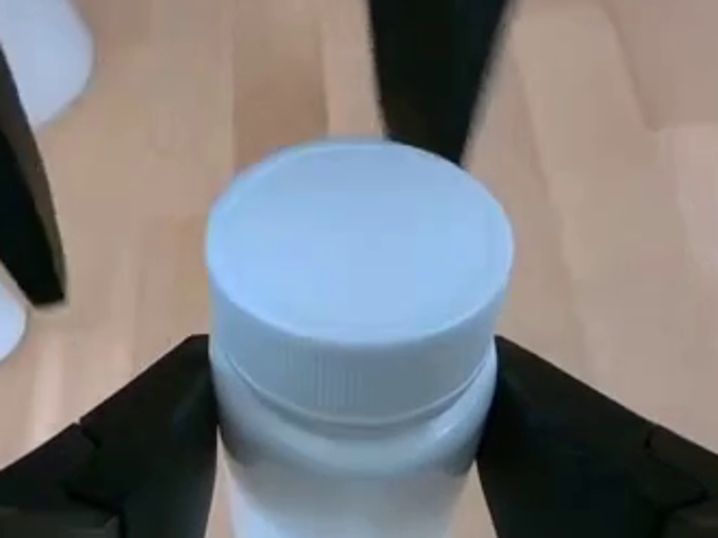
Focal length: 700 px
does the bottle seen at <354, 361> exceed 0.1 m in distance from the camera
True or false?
False
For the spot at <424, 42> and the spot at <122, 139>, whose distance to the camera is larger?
spot at <122, 139>
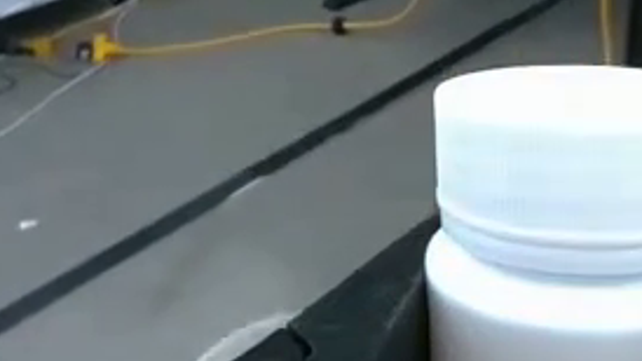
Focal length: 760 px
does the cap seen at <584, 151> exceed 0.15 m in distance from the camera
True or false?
False
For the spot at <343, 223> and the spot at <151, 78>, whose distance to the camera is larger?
spot at <151, 78>
